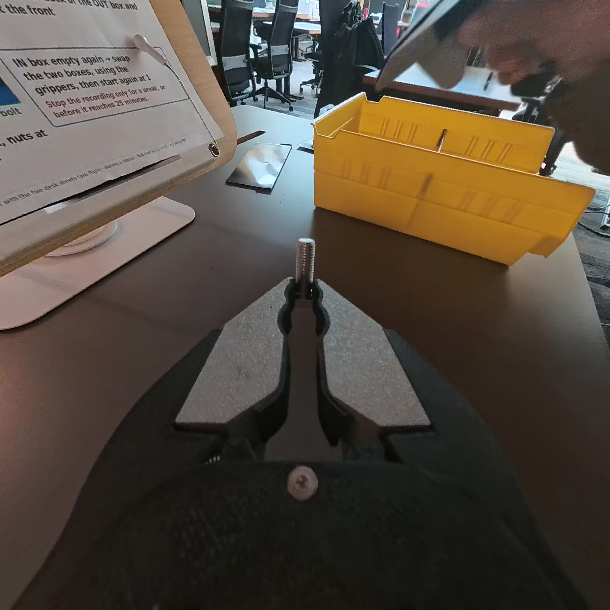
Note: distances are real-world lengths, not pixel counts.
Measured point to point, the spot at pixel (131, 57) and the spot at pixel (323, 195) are 22.4 cm apart.
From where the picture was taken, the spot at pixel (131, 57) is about 20.8 cm away.
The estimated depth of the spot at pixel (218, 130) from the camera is 26.8 cm.
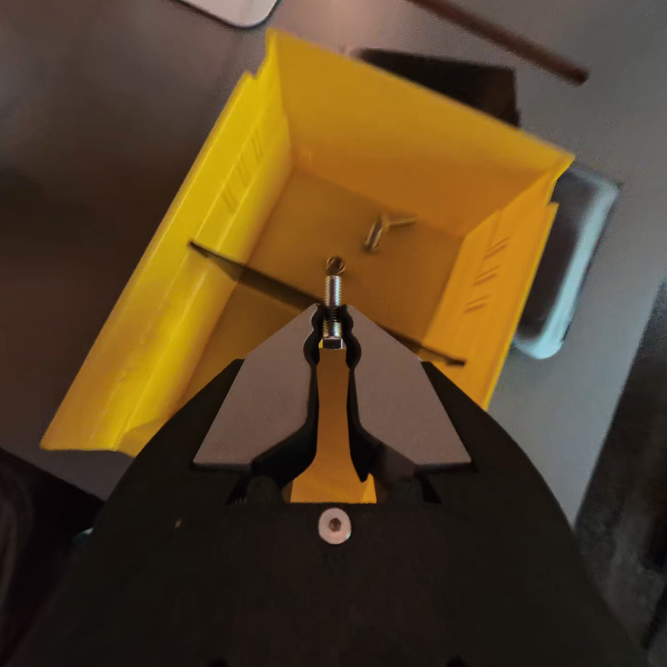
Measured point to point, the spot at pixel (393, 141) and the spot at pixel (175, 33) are 27.7 cm apart.
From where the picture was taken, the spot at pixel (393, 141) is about 21.2 cm away.
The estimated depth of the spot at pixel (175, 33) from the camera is 29.0 cm.
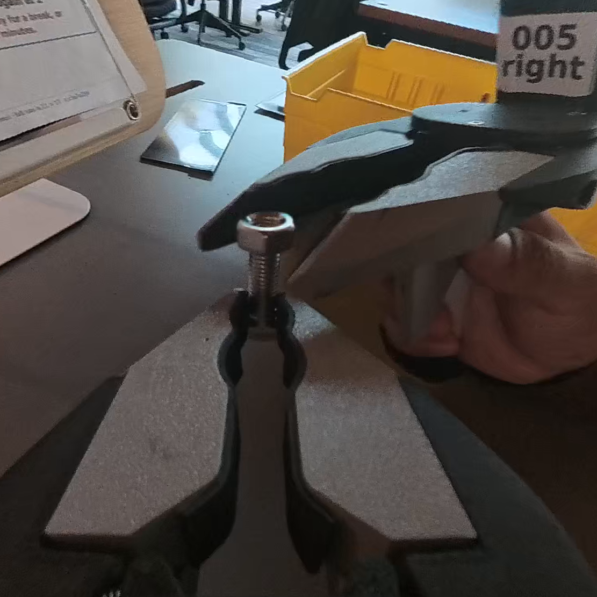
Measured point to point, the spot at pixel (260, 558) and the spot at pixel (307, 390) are 12.3 cm apart.
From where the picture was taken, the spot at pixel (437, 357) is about 21.9 cm away.
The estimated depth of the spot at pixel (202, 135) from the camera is 48.5 cm.
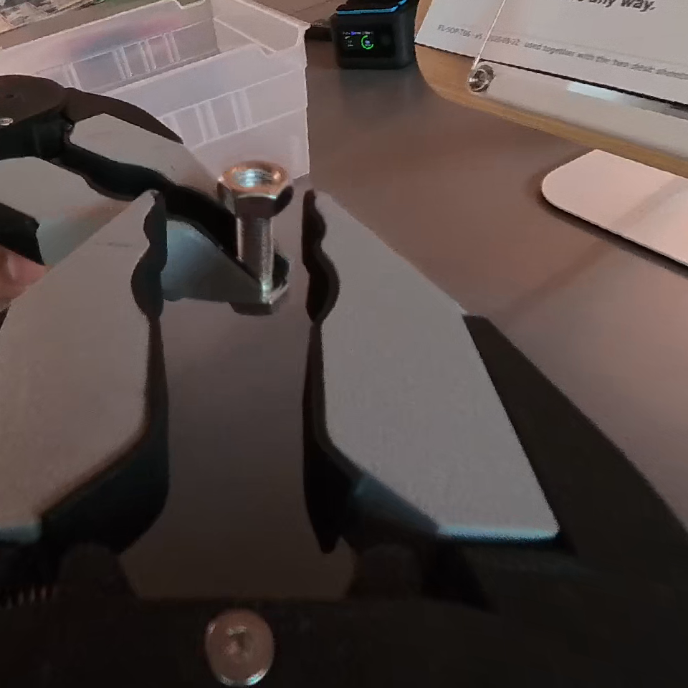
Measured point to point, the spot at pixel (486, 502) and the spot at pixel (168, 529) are 17.4 cm apart.
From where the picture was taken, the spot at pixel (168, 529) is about 22.0 cm away.
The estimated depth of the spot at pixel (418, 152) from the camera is 39.8 cm.
